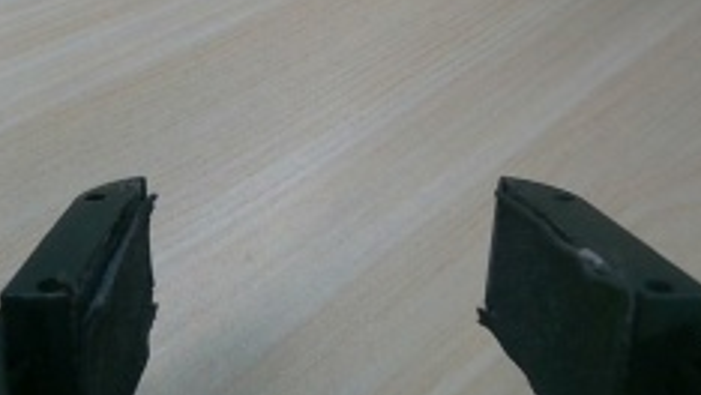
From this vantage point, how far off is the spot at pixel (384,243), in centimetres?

Approximately 16.0 cm.

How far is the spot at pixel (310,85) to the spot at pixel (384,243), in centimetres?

They're about 5.2 cm apart.

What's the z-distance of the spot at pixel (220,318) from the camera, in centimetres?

It's about 13.7 cm away.

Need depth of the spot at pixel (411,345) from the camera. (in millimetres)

About 147 mm.

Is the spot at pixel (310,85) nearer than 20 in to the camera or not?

Yes

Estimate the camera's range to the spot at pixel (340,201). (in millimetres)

163 mm, roughly.

